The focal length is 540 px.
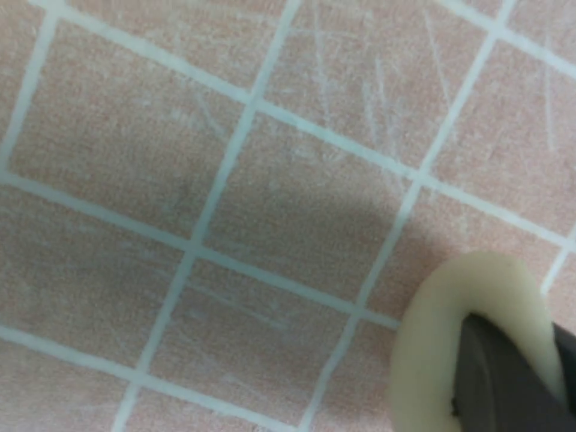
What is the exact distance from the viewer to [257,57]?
134 mm

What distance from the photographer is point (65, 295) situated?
0.142 meters

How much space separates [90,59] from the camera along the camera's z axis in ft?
0.424

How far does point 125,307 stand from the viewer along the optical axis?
5.69 inches

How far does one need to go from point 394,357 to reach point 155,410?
6.8cm

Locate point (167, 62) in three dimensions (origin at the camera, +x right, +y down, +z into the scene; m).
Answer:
(-0.029, -0.037, 0.131)

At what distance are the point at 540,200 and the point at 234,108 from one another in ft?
0.286

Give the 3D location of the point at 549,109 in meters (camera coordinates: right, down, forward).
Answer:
(0.069, -0.028, 0.145)

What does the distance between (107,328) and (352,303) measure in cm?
6.7

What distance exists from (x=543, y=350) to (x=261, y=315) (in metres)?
0.076

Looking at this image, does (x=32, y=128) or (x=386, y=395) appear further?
(x=386, y=395)

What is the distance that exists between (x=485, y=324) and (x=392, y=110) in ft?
0.201

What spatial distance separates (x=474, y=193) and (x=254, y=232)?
61 mm

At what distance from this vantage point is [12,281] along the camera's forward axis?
0.140m

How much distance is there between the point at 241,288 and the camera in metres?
0.147

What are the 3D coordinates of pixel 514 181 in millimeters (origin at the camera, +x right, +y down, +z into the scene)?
(62, -9, 149)

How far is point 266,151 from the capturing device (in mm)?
139

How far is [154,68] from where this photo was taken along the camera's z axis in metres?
0.131

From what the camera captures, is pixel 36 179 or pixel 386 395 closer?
pixel 36 179

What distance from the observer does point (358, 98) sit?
13.9 centimetres
